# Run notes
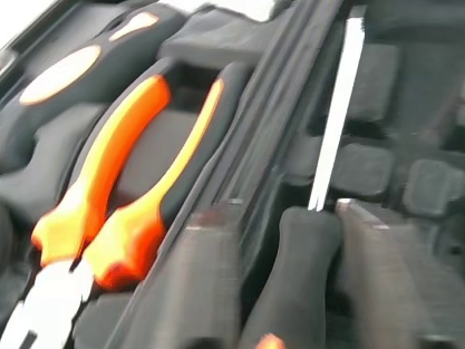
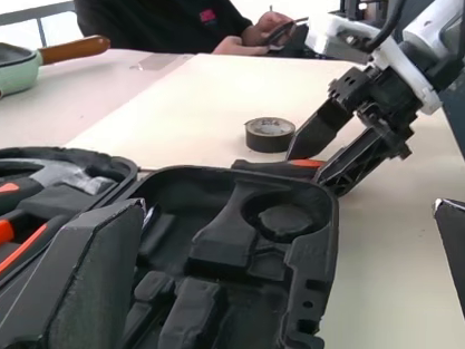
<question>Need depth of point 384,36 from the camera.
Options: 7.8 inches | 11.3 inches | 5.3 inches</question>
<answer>11.3 inches</answer>
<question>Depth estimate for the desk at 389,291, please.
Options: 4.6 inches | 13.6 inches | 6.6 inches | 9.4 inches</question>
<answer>9.4 inches</answer>
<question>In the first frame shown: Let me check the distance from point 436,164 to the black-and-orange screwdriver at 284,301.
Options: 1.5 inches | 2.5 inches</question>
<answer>2.5 inches</answer>
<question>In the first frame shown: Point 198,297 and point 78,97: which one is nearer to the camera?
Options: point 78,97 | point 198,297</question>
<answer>point 198,297</answer>
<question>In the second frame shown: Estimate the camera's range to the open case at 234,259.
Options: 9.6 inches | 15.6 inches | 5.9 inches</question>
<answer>9.6 inches</answer>
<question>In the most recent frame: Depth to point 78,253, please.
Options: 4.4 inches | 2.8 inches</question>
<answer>2.8 inches</answer>
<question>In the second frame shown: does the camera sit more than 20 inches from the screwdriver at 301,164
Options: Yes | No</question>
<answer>No</answer>
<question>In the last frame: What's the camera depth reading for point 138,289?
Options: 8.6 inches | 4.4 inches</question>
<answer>8.6 inches</answer>
